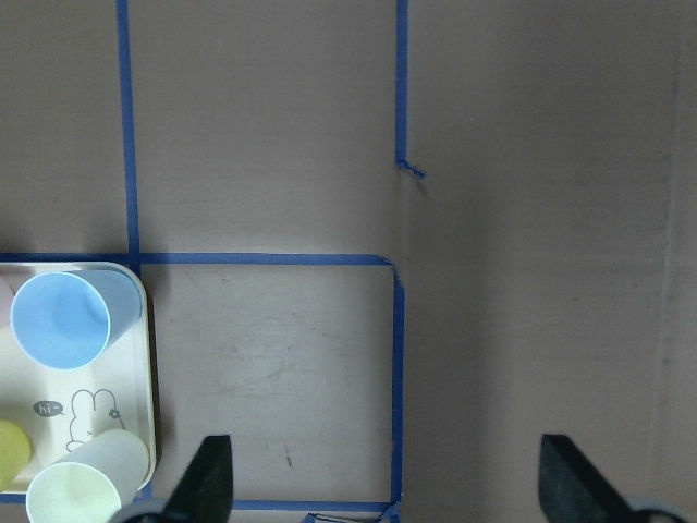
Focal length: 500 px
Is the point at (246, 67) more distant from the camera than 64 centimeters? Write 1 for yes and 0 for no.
0
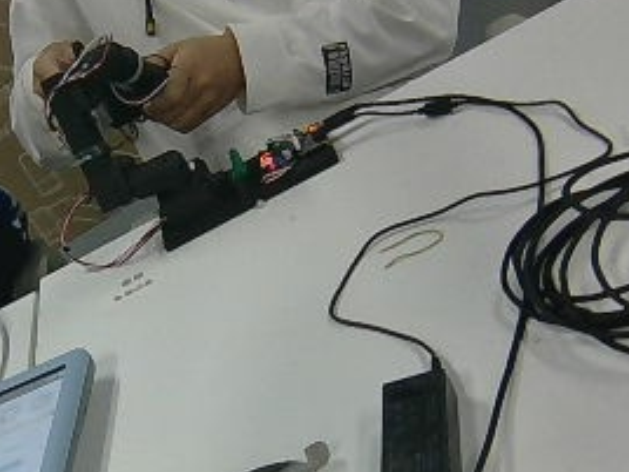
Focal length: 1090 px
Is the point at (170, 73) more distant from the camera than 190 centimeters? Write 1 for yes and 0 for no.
0
